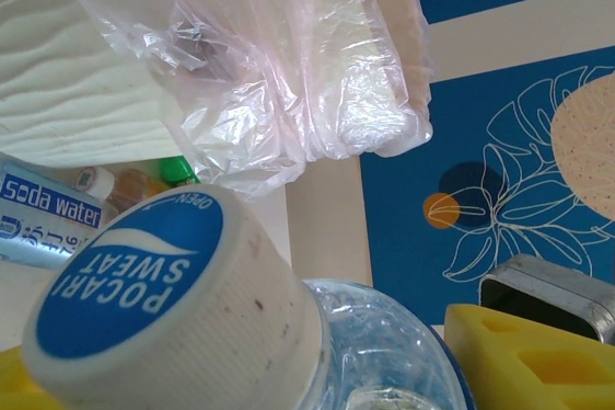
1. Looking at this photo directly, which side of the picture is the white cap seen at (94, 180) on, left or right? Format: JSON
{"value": "left"}
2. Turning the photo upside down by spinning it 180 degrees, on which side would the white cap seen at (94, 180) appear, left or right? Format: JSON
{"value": "right"}
